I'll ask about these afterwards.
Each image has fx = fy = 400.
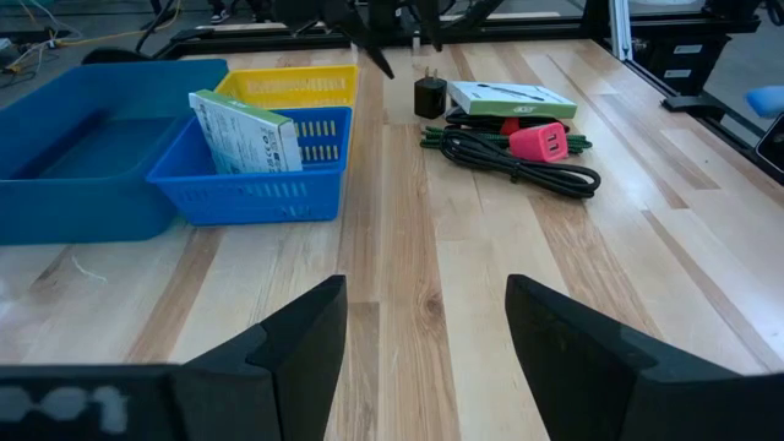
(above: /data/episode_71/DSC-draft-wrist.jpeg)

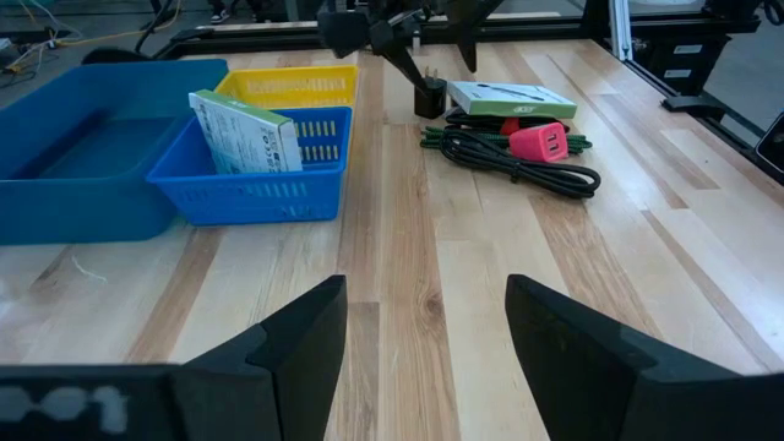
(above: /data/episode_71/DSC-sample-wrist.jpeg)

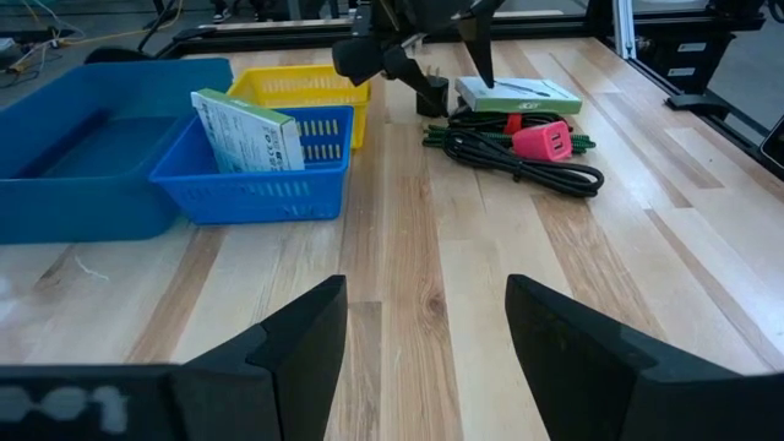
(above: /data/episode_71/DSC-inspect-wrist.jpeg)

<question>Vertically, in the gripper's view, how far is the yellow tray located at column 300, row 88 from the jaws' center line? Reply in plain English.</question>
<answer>Move 4.6 cm up.</answer>
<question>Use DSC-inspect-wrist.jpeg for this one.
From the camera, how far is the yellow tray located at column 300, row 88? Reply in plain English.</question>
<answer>Around 47.8 cm.</answer>
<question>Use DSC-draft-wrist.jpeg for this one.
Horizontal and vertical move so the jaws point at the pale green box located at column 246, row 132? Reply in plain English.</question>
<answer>Correction is 13.1 cm left and 1.6 cm up.</answer>
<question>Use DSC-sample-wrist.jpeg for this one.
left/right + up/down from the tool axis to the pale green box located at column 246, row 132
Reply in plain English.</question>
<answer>Shift it 13.1 cm left and 1.6 cm up.</answer>
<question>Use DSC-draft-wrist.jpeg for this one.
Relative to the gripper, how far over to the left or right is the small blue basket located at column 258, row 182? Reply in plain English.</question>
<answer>Should be 11.6 cm left.</answer>
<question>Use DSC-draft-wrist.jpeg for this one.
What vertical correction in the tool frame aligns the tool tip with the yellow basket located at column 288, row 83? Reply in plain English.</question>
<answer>Move 5.2 cm up.</answer>
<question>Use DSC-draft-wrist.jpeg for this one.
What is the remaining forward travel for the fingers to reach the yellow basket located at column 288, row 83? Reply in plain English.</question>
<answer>40.6 cm forward.</answer>
